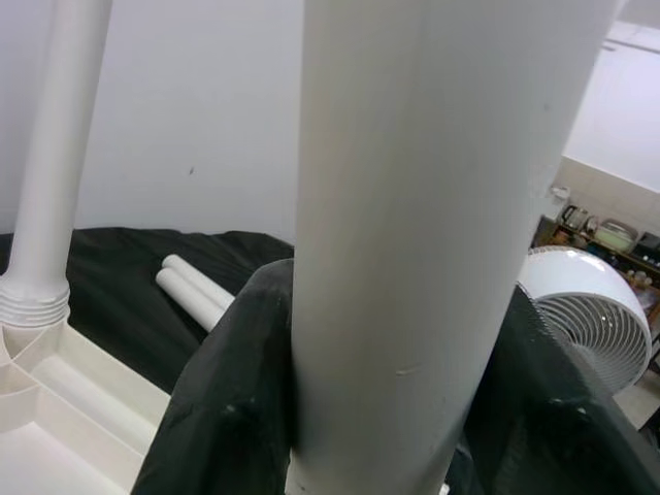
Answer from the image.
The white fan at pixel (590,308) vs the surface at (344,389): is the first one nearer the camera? no
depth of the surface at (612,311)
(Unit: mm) The camera is 741 mm from the surface at (612,311).
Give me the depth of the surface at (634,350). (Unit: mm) Roughly 771 mm.
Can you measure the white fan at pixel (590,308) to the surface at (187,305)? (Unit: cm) 67.4 cm or so.
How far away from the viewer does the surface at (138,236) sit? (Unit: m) Depth: 0.648 m.
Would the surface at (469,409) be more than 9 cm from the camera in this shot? no
